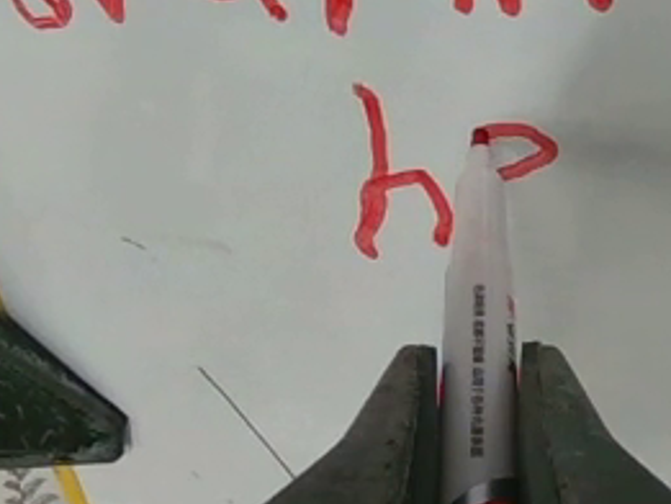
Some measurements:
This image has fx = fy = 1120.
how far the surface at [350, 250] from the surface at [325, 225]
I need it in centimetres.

around 0.7 cm

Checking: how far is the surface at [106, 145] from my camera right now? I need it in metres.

around 0.219 m

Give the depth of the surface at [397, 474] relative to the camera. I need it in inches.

around 3.9 in

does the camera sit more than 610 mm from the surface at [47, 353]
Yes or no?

no

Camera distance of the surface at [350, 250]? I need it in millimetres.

around 216 mm

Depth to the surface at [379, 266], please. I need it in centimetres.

around 21.6 cm

